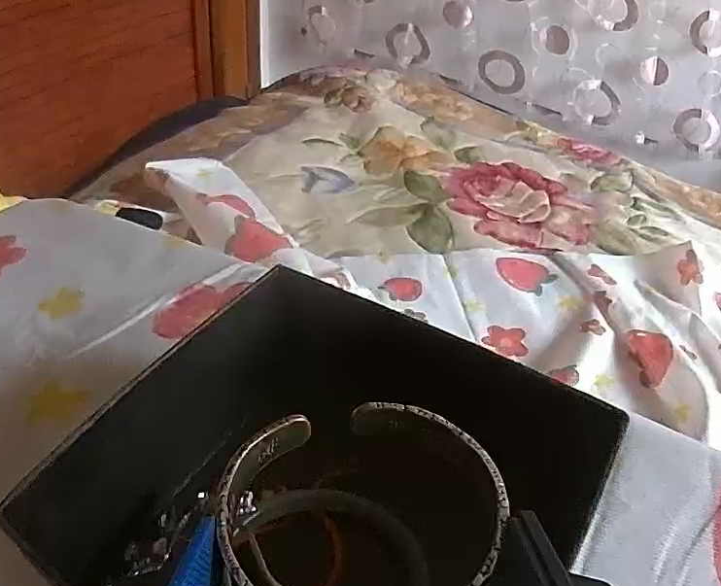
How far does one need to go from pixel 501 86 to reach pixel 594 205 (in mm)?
1041

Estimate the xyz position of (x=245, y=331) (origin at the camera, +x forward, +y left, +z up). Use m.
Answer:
(0.196, 0.038, -0.013)

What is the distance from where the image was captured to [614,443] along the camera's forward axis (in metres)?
0.15

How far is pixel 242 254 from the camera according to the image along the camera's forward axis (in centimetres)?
63.5

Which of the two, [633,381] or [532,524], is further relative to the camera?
[633,381]

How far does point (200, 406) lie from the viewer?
0.19 metres

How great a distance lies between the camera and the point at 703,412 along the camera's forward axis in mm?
540

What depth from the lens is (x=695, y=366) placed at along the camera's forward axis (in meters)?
0.60

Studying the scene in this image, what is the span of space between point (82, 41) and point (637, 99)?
1546mm

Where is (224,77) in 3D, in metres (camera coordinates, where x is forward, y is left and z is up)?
(1.244, 0.295, 0.483)

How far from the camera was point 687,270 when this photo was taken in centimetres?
75.7

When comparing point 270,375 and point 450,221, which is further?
point 450,221

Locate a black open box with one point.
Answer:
(444, 401)

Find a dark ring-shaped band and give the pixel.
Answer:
[410, 547]

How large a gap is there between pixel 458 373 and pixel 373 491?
4.8 cm

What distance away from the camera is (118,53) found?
959mm

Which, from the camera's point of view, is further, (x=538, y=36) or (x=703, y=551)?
(x=538, y=36)

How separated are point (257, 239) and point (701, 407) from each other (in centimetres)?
50.6

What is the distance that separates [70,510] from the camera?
143 mm
